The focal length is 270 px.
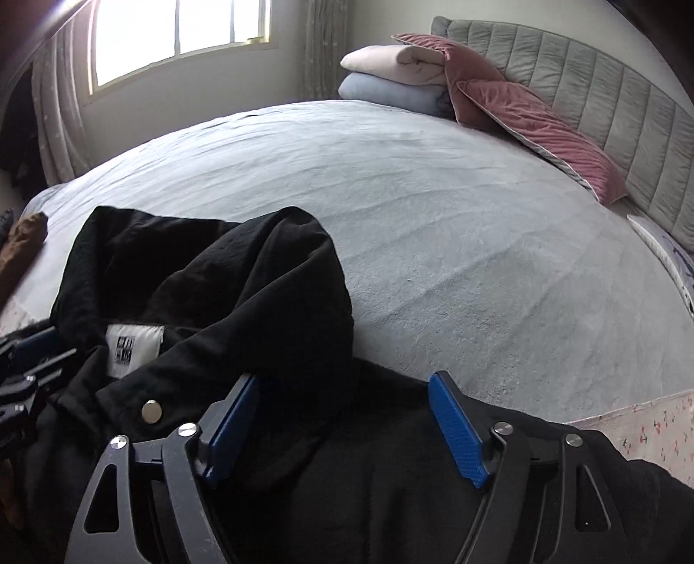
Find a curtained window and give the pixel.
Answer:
(173, 34)

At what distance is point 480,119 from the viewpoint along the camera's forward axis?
692 millimetres

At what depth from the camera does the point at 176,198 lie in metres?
0.267

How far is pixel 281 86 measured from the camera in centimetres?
140.2

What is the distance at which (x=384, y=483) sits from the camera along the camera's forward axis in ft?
0.303

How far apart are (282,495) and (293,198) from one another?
0.253 m

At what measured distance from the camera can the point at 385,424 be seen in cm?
11.4

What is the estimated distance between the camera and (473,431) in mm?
69

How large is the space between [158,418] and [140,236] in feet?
0.467

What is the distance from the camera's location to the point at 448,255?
203mm

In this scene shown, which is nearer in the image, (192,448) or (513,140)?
(192,448)

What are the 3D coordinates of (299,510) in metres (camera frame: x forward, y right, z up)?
(0.082, -0.019, -0.081)

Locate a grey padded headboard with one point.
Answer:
(585, 100)

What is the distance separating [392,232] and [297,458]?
0.604 ft

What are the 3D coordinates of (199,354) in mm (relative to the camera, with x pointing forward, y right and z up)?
(103, -65, -22)

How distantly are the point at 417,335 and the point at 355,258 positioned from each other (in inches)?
2.98

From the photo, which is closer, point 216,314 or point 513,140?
point 216,314

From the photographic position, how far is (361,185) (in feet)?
0.929

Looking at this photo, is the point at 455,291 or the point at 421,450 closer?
the point at 421,450

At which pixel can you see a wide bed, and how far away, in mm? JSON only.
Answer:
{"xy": [390, 216], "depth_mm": 237}
